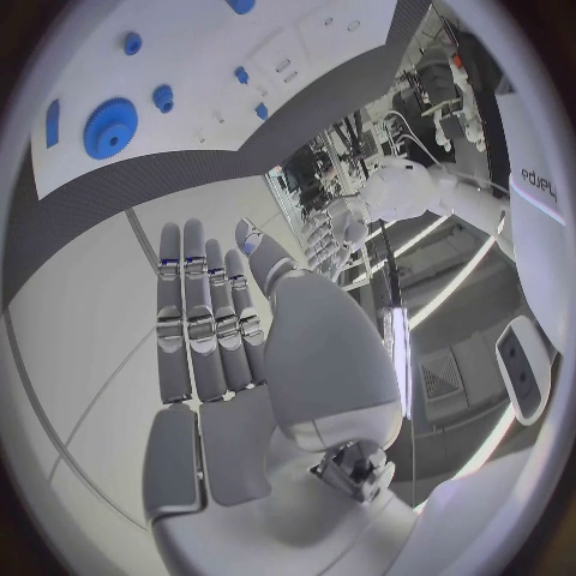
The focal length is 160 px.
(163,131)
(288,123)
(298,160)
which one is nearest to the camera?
(163,131)

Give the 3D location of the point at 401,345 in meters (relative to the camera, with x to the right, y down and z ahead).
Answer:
(0.474, 0.185, 0.527)

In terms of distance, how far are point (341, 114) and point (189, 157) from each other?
0.479 metres

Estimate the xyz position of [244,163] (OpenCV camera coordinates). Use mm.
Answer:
(-110, -287, 413)

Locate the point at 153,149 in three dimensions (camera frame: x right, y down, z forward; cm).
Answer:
(-17.2, -14.7, 14.5)

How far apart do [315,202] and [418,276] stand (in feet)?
7.458

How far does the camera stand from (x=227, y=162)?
34.1cm

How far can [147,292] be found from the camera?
71.2 cm

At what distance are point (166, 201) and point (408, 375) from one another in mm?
1382

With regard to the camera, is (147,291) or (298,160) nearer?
(147,291)

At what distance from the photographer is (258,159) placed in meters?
0.443

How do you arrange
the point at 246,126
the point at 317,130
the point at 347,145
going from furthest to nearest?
the point at 347,145 > the point at 317,130 > the point at 246,126

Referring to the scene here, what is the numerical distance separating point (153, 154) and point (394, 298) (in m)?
0.840

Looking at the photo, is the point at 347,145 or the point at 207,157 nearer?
the point at 207,157

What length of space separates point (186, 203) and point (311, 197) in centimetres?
136.1

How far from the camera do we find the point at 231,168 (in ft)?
1.263

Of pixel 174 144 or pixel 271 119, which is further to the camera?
pixel 271 119

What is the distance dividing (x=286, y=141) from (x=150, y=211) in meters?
0.832

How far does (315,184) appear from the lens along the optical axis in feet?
5.286

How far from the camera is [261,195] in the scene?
1.224 meters

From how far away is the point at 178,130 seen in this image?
0.149 metres

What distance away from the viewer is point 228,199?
1.050 meters

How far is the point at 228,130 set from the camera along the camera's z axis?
0.738ft
